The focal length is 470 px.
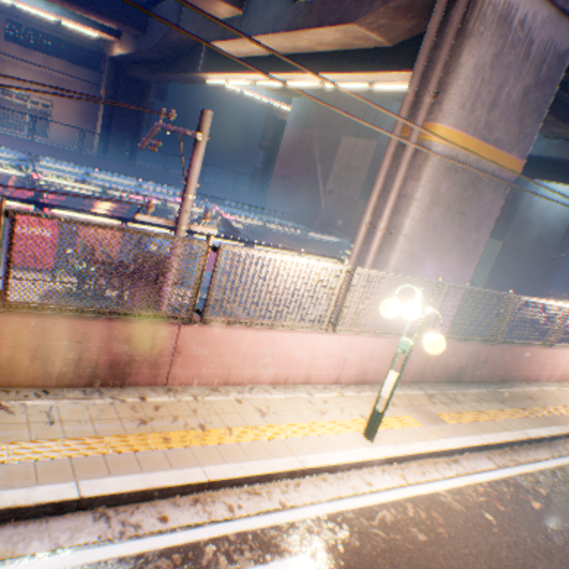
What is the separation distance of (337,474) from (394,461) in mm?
1131

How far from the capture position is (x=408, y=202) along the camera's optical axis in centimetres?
1058

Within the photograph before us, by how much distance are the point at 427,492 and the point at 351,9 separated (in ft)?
35.7

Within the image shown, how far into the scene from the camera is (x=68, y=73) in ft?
139

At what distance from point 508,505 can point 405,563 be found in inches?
105

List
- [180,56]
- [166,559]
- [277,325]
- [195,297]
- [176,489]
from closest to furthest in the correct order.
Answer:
1. [166,559]
2. [176,489]
3. [195,297]
4. [277,325]
5. [180,56]

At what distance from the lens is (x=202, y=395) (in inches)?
268

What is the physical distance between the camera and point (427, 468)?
281 inches

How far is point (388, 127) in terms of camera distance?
24.8 m

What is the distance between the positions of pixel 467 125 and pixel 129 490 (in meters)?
9.51

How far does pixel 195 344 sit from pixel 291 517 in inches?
107

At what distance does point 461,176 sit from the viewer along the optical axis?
427 inches

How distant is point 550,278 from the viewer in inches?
1486

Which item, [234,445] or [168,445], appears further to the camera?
[234,445]

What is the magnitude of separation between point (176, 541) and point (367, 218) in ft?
27.4

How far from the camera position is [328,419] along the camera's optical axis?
24.0 feet

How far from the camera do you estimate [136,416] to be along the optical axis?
19.1ft

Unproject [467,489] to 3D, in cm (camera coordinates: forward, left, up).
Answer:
(696, -272, -310)

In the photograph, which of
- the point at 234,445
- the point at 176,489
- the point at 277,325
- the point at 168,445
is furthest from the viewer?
the point at 277,325

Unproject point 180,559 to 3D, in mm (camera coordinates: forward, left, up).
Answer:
(4174, 990, -2613)

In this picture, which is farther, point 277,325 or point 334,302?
point 334,302

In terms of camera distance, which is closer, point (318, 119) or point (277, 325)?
point (277, 325)

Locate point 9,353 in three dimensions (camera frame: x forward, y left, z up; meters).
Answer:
(5.36, 3.30, -0.84)
